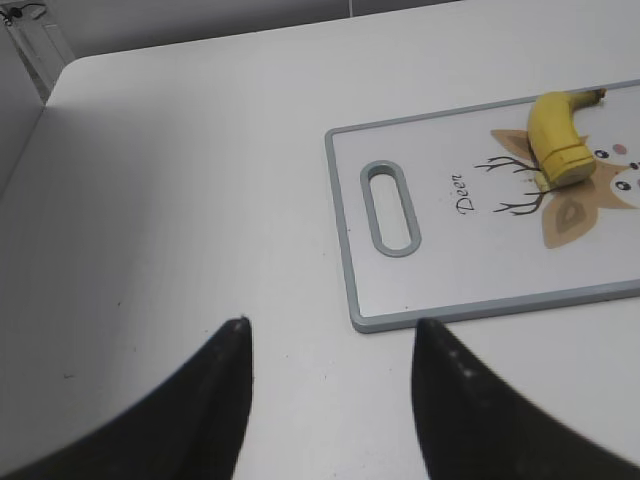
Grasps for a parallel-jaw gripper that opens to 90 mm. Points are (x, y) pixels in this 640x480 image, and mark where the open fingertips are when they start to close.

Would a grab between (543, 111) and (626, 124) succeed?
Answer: No

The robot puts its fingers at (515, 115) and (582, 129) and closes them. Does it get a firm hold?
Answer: Yes

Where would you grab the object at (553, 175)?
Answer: [[515, 154], [579, 129]]

